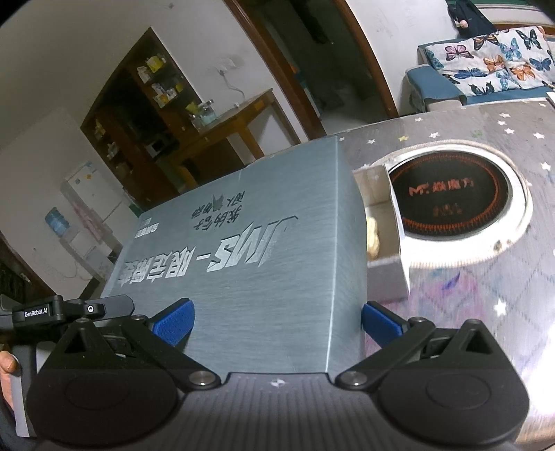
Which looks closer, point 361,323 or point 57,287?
point 361,323

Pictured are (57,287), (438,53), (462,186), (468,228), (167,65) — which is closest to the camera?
(468,228)

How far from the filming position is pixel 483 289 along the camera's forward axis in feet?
0.644

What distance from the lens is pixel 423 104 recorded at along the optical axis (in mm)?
1042

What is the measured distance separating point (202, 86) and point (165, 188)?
5.962 ft

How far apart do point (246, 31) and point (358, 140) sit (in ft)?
6.127

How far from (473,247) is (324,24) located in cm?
353.8

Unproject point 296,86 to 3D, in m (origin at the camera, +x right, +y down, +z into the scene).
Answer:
(0.177, -1.377, 2.042)

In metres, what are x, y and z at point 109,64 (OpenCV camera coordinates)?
(-1.969, -2.055, 2.018)

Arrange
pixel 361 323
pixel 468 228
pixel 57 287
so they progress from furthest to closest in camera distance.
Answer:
pixel 57 287
pixel 468 228
pixel 361 323

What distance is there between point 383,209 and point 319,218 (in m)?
0.262

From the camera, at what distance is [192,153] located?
1803 millimetres

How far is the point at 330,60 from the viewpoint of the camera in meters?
2.742

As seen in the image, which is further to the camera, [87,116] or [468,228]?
[87,116]

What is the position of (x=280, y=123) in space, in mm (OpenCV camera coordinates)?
(30, -1073, 2231)

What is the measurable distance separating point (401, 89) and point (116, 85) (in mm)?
3276

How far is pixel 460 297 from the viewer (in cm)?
20.8

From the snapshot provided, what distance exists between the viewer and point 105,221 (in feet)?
9.552

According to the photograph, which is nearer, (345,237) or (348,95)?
(345,237)

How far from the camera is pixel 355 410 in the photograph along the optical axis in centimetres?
4.4

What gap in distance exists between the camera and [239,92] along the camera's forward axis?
208.6 centimetres

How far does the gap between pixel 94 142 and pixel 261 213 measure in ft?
14.255

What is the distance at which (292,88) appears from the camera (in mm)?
1970
